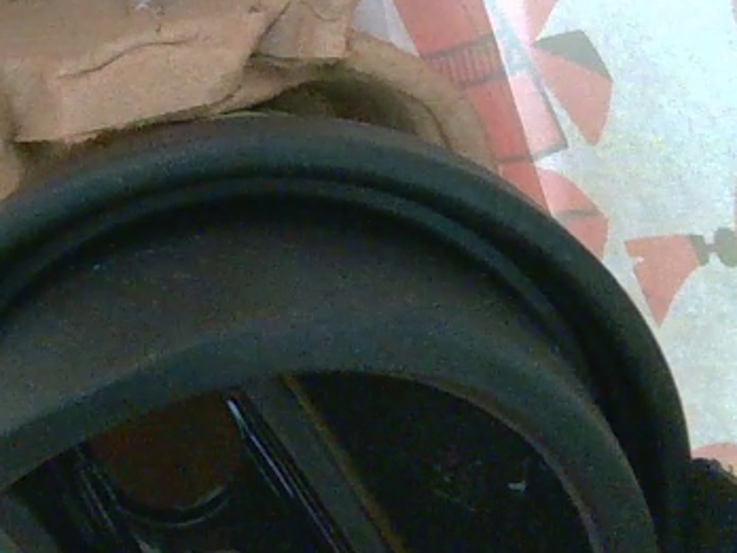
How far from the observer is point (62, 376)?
2.77 inches

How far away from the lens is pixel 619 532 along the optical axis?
0.09 m

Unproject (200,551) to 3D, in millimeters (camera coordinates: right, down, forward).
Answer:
(-18, 29, 90)

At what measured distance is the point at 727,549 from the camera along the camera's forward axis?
9.2 cm

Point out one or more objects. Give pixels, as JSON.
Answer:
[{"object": "coffee", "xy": [263, 393]}]

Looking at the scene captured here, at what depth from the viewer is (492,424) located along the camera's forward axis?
3.37 inches

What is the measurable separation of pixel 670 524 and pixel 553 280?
0.102 feet

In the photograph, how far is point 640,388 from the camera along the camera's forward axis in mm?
97

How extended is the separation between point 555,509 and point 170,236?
4.8 centimetres

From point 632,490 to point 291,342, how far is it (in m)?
0.04

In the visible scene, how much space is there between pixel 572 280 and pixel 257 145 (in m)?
0.04

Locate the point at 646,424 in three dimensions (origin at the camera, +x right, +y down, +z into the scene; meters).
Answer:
(0.030, 0.016, 0.099)

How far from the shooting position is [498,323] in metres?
0.08

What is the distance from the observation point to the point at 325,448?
3.29 inches

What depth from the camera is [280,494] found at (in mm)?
88
